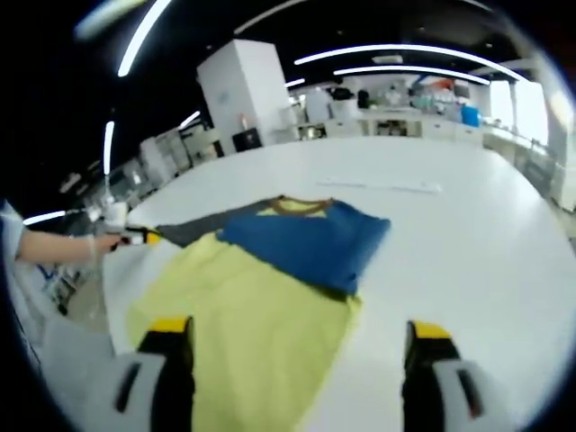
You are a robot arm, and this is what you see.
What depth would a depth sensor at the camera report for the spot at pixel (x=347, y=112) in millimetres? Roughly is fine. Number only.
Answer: 1872
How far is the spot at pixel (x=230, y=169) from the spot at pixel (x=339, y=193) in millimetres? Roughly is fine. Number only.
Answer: 683
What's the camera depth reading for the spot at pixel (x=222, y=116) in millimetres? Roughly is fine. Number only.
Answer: 2482
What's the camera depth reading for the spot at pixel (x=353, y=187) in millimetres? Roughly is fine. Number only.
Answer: 405
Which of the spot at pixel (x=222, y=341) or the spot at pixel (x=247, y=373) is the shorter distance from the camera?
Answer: spot at pixel (x=247, y=373)
